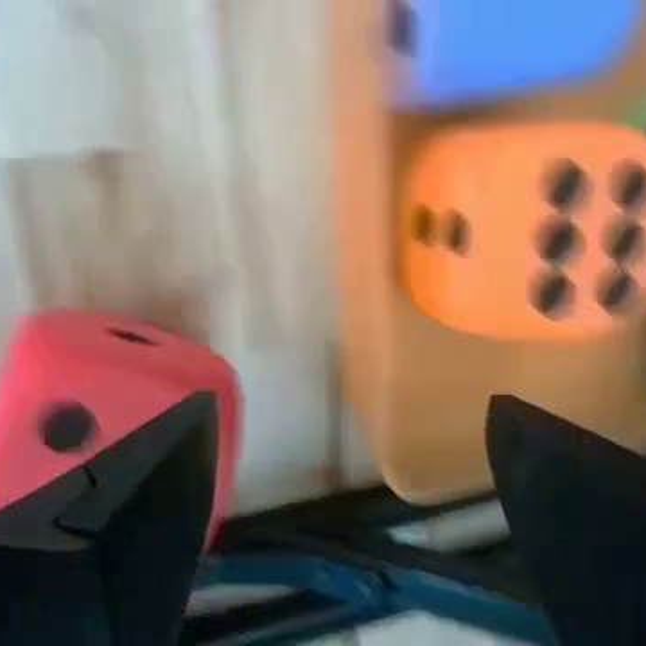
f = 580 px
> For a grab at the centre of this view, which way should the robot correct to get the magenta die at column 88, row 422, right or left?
left
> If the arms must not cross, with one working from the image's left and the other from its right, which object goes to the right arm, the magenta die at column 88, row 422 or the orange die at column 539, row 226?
the orange die
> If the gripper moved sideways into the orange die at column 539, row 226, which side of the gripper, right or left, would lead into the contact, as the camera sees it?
right
